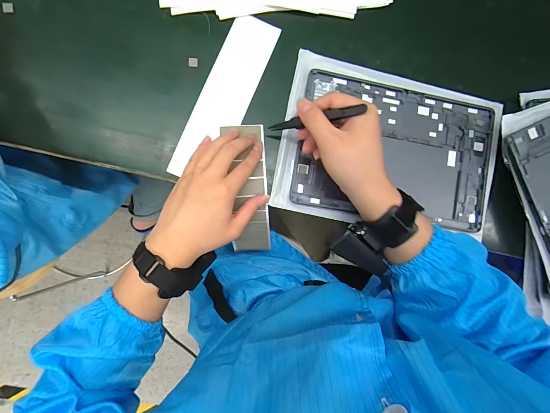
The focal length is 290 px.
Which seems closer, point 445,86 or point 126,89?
point 126,89

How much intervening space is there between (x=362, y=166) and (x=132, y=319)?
0.275 m

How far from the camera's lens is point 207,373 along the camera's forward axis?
0.231m

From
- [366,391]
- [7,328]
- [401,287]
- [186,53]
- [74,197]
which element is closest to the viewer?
[366,391]

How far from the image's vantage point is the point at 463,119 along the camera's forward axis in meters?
0.395

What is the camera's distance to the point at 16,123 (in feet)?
1.122

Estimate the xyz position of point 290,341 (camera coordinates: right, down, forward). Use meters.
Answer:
(0.013, 0.114, 0.246)

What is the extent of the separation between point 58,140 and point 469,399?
1.509 feet

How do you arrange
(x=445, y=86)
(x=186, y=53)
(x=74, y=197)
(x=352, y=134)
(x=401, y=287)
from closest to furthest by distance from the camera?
(x=352, y=134)
(x=401, y=287)
(x=186, y=53)
(x=445, y=86)
(x=74, y=197)

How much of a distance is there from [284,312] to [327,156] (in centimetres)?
16.9

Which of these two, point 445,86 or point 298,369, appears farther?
point 445,86

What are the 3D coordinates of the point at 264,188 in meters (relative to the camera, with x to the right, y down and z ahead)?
(-0.013, -0.022, 0.358)

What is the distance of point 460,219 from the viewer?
38.7 centimetres

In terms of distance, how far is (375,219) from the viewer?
0.989ft

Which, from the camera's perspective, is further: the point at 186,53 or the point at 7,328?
the point at 7,328

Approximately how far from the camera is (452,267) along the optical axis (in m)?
0.290

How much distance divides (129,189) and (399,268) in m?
0.498

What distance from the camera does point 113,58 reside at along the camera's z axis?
1.141 ft

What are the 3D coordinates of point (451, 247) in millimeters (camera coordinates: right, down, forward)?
(179, 41, 297)

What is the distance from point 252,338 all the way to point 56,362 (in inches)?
7.44

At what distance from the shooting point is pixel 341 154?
0.282m

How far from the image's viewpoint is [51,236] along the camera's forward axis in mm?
469

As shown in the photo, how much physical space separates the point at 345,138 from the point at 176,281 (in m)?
0.227
